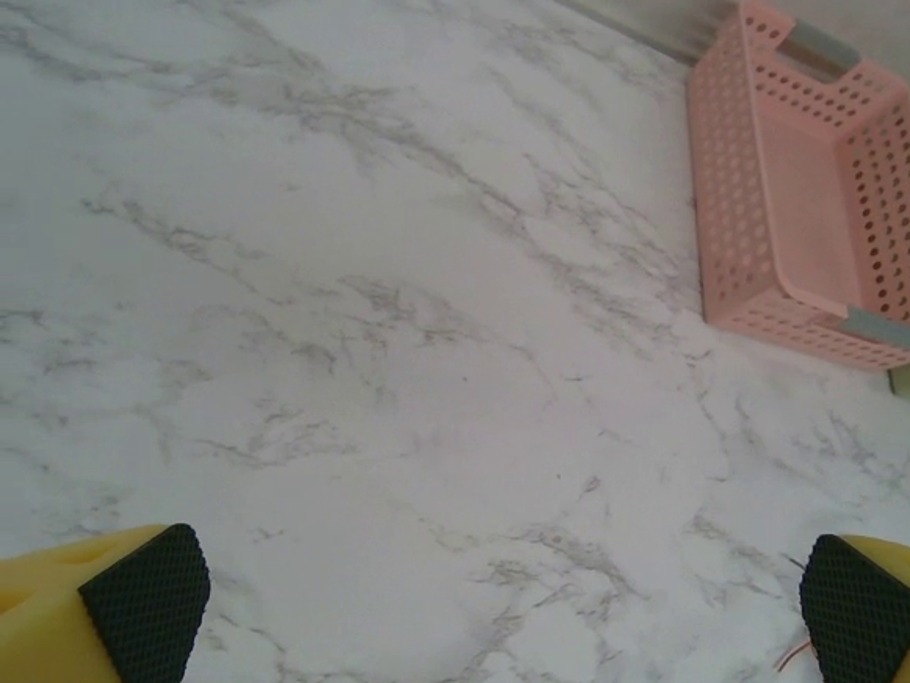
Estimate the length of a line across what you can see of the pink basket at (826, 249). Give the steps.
True size ≈ 29.9 cm
Opposite edges: (814, 29), (842, 361)
Size in the image = √((842 − 814)² + (361 − 29)²) = 333 px
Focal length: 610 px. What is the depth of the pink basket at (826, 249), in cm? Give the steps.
Distance from the camera = focal length × true size / size in the image = 610 × 29.9 / 333 = 54.8 cm
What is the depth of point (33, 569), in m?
0.08
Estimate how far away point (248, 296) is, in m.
0.34
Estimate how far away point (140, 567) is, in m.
0.08
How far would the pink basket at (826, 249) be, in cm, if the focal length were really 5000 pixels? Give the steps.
Distance from the camera = focal length × true size / size in the image = 5000 × 29.9 / 333 = 448.9 cm
